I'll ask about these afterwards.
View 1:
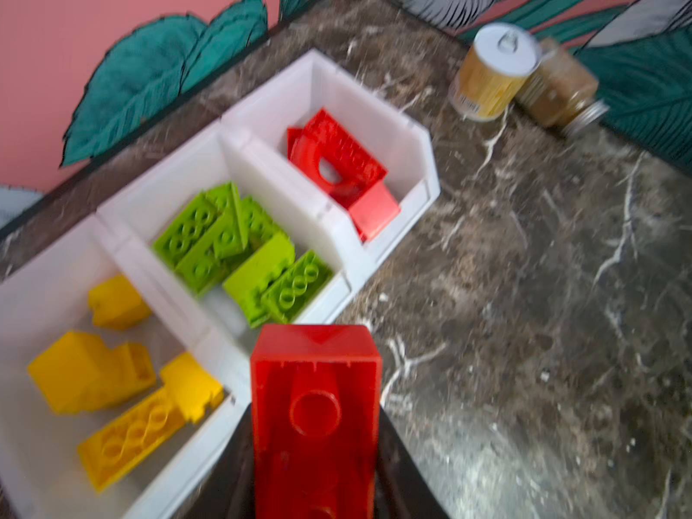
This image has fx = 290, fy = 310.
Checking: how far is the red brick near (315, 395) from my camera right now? 7.5 cm
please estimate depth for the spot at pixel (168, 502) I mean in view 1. 18.3 cm
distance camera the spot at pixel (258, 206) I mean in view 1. 28.5 cm
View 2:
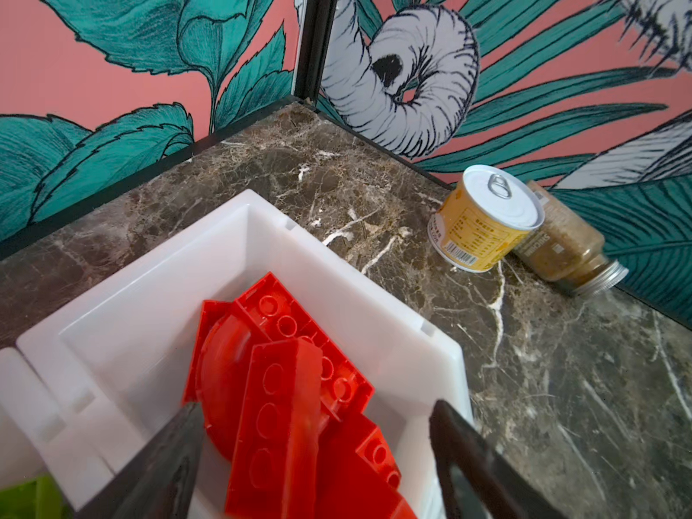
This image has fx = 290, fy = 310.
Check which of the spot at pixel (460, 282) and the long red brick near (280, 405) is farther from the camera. the spot at pixel (460, 282)
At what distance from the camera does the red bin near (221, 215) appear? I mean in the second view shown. 15.0 cm
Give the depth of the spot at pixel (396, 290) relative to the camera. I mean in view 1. 29.7 cm
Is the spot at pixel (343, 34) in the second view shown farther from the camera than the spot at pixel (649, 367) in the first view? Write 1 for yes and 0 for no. 1
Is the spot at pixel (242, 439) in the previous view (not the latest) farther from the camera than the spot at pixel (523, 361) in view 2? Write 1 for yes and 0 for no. 0
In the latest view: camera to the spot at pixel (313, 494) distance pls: 11.9 cm
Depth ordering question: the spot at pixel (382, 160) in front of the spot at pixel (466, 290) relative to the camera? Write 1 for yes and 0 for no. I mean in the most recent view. 0
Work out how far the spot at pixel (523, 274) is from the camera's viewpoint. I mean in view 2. 32.0 cm
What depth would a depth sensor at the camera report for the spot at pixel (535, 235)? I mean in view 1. 34.1 cm
